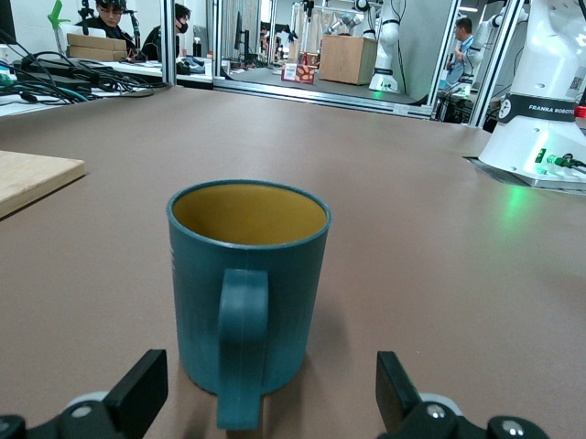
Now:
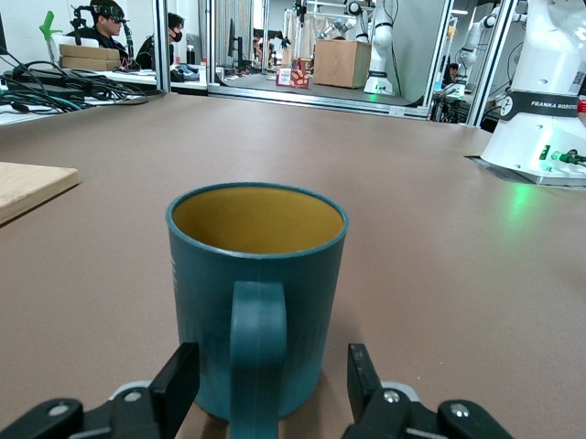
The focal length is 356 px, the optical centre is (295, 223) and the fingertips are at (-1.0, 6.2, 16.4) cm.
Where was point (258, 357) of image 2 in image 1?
[242, 337]
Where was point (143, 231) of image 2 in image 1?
[146, 222]
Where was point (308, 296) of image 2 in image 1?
[291, 284]
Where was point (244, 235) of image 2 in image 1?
[237, 228]
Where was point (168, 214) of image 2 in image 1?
[168, 207]
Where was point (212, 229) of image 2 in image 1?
[208, 221]
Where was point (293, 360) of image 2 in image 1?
[278, 343]
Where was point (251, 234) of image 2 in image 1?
[242, 227]
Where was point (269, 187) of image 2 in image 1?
[263, 185]
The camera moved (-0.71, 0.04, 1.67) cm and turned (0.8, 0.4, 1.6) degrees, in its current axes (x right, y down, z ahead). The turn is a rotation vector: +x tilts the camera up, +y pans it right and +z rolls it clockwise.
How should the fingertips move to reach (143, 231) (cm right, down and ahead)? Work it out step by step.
Match in image 1: (146, 222)
Lens distortion: small
Corrected for the turn = (146, 222) rotated by (-0.8, -0.4, -1.6) degrees = (143, 231)
Shift in x = 143 - 143 = 0 px, too small to triangulate
Estimated depth ≈ 33.3 cm
Right of the camera ≈ -14.4 cm
Down from the camera ≈ 0.8 cm
From the fingertips = (right, down, depth) - fingertips = (-14.4, 0.8, 33.3) - (-1.0, 6.2, 16.4) = (-13.4, -5.4, 16.9) cm
Between the fingers? no
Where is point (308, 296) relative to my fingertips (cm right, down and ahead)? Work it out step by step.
Match in image 1: (291, 284)
Lens distortion: small
Corrected for the turn = (291, 284) rotated by (-0.8, -0.4, -1.6) degrees = (290, 289)
Shift in x = 290 - 308 = -18 px
Pixels from centre = 290 - 295 = -5 px
Depth = (focal length × move right - pixels from centre × move ahead) / shift = (356 × (-0.71) - (-5) × 1.67) / (-18) = (-252.76 - (-8.35)) / (-18) = -244.41 / (-18) = 13.6 cm
Right of the camera = (x - centre x) × depth / focal length = (308 - 295) × 13.6 / 356 = 0.5 cm
Down from the camera = (y - centre y) × depth / focal length = (296 - 223) × 13.6 / 356 = 2.8 cm
From the fingertips = (right, down, depth) - fingertips = (0.5, 2.8, 13.6) - (-1.0, 6.2, 16.4) = (1.5, -3.4, -2.8) cm
Between the fingers? no
